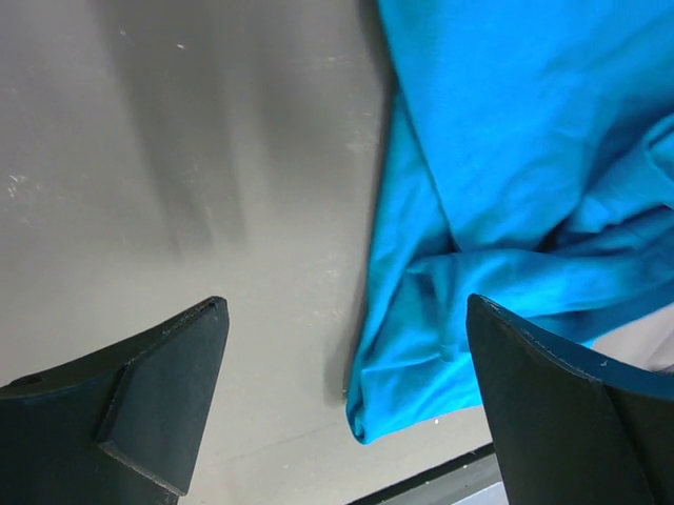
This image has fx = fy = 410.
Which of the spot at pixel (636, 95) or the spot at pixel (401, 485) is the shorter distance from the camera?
spot at pixel (636, 95)
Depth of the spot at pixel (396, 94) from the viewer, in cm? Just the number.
15.0
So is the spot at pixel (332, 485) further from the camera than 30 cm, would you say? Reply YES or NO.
YES
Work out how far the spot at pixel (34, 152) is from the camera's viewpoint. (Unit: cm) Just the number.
11.8
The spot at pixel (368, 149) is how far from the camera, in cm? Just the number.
16.1
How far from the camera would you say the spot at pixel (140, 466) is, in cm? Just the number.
8.8
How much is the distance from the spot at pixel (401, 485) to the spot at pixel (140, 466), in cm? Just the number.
44.7
